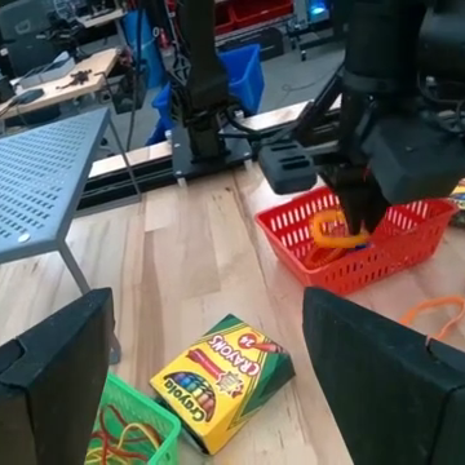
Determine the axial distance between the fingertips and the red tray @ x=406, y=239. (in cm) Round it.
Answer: It's 25 cm.
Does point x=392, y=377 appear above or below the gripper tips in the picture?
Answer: In the picture, point x=392, y=377 is below the gripper tips.
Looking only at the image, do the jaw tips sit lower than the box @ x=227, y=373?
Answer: Nope.
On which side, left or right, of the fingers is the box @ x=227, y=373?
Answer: Right, judging by the image.
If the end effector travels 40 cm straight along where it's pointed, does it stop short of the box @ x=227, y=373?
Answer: nope
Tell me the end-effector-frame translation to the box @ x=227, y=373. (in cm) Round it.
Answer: The gripper should go 3 cm right, 16 cm down and 18 cm forward.
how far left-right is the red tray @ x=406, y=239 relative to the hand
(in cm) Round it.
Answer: 20 cm right, approximately.
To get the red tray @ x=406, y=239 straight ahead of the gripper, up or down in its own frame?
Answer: You'd move down.
